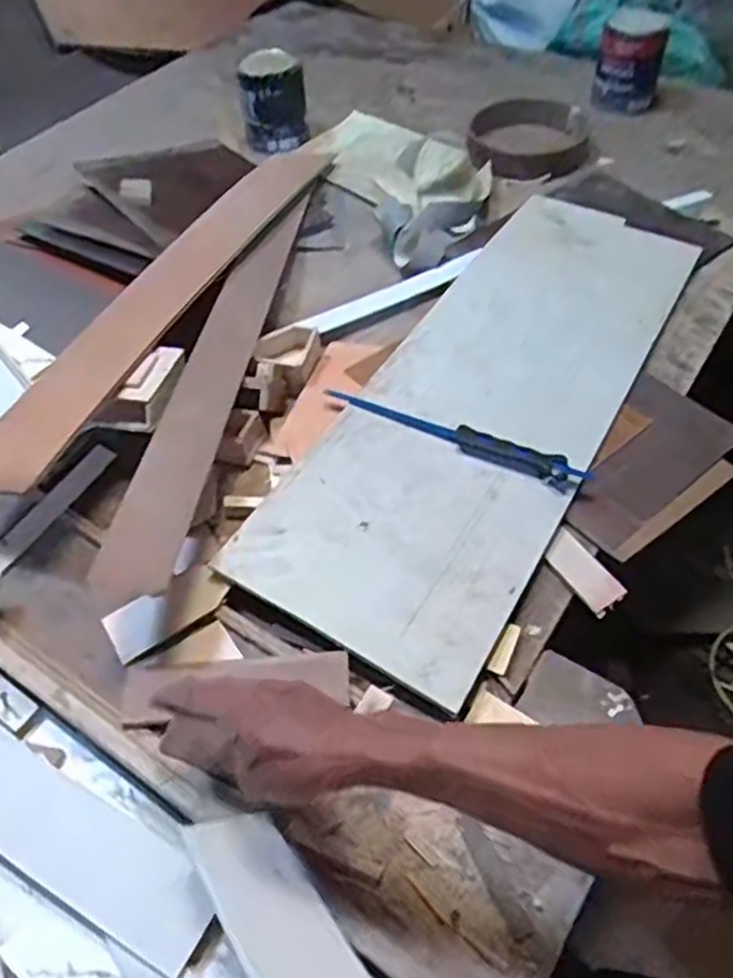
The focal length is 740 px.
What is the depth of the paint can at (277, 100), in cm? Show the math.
Edges: (265, 48), (279, 152)
Actual size ≈ 16.9 cm
Size in pixels = √((279 − 265)² + (152 − 48)²) = 105 px
Distance from the camera = focal length × actual size ÷ size in pixels = 740 × 16.9 ÷ 105 = 119.1 cm
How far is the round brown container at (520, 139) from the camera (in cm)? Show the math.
Edges: (466, 139), (589, 139)
Actual size ≈ 18.8 cm
Size in pixels = 589 − 466 = 123 px
Distance from the camera = focal length × actual size ÷ size in pixels = 740 × 18.8 ÷ 123 = 113.1 cm
